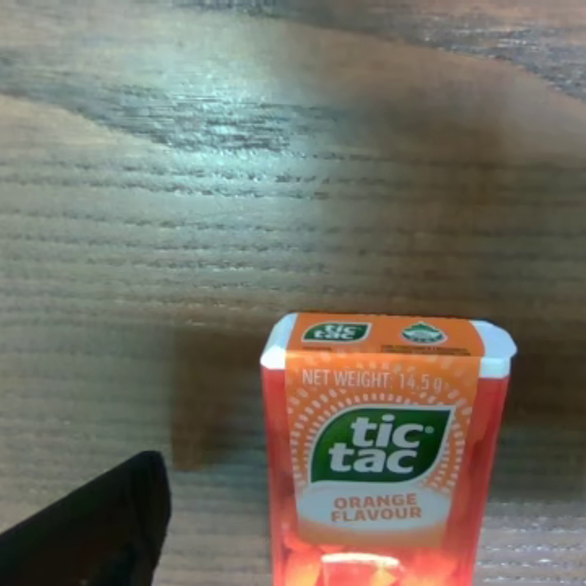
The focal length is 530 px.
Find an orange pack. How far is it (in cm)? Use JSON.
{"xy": [386, 383], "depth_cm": 8.0}
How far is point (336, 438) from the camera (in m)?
0.08
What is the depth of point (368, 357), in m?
0.08
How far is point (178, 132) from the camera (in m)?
0.08
